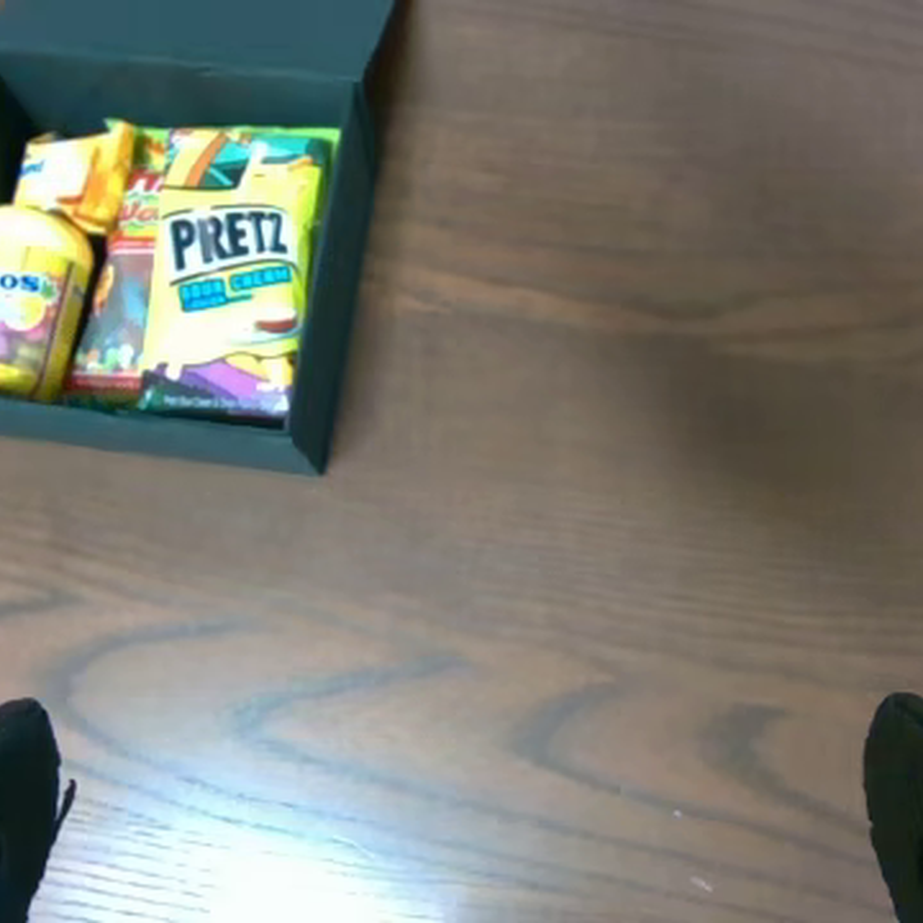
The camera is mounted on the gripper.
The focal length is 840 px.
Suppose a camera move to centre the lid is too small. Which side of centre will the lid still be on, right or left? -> left
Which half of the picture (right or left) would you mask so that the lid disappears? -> left
